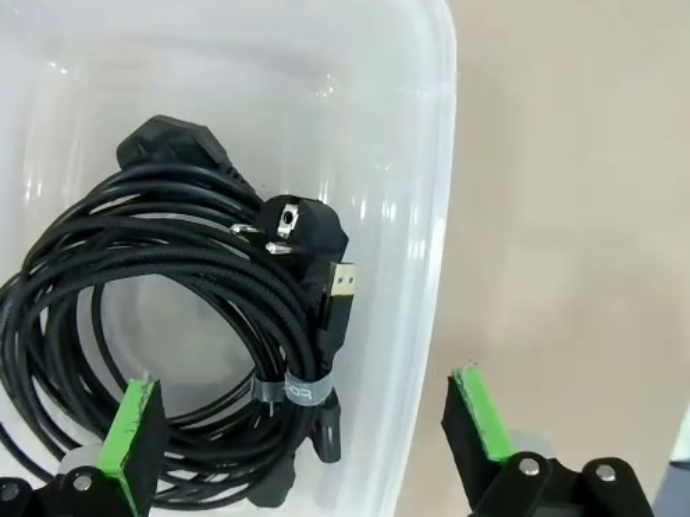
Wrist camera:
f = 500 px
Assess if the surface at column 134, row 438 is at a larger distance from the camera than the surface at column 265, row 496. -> No.
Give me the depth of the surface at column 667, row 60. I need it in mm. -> Roughly 317 mm.
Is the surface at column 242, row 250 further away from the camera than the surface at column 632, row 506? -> Yes.
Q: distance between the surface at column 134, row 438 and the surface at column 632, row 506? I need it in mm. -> Roughly 110 mm.
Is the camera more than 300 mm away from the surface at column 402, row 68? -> No.
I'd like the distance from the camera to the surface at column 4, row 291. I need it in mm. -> Roughly 187 mm.
